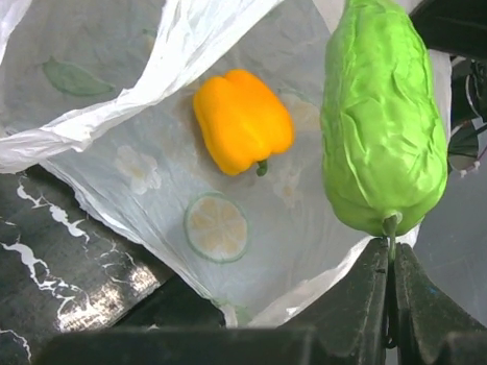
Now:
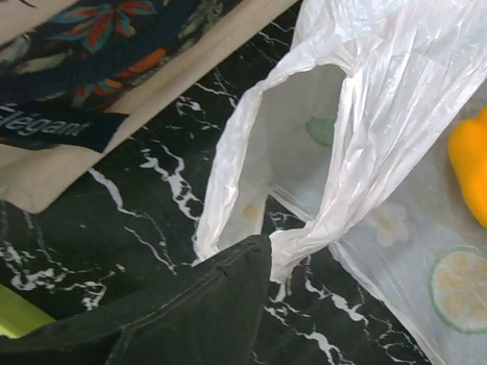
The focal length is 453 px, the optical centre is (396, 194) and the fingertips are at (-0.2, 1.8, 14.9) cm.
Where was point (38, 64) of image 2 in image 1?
out of view
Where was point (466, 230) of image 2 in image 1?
[211, 178]
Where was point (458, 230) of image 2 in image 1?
[206, 179]
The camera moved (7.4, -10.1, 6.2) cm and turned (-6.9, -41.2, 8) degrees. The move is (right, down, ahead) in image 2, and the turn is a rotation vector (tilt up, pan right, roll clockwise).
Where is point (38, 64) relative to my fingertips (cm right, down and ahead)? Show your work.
Same point in image 1: out of view, so can't triangulate
Estimated depth ≈ 22.6 cm
Right of the camera ≈ -18.2 cm
Down from the camera ≈ -6.6 cm
From the fingertips = (right, down, depth) − fingertips = (-18.2, -6.6, 22.6) − (-0.2, 1.8, 14.9) = (-18.0, -8.4, 7.7) cm
Would the fingertips close on that exact spot? no
